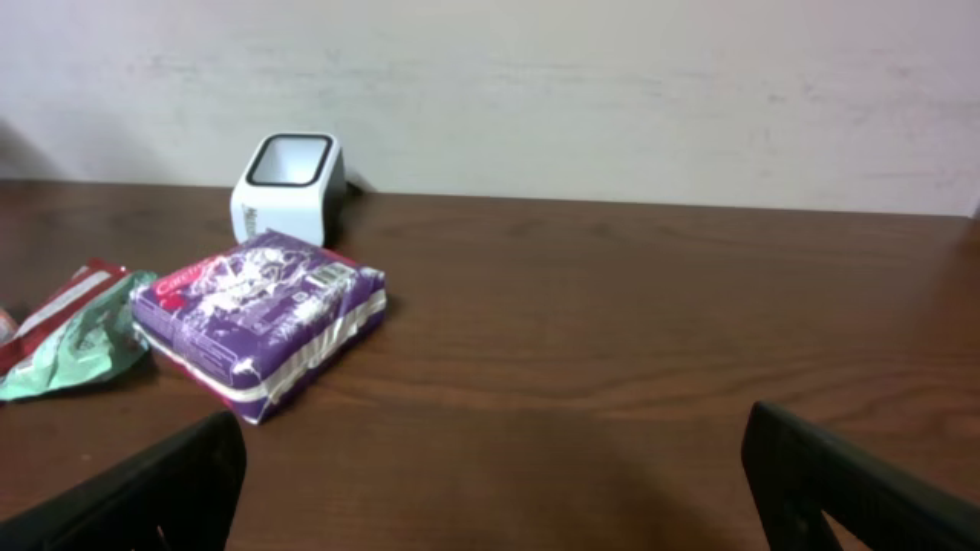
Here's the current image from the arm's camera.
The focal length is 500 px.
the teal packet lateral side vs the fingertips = Left.
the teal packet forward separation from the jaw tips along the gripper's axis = 18.1cm.
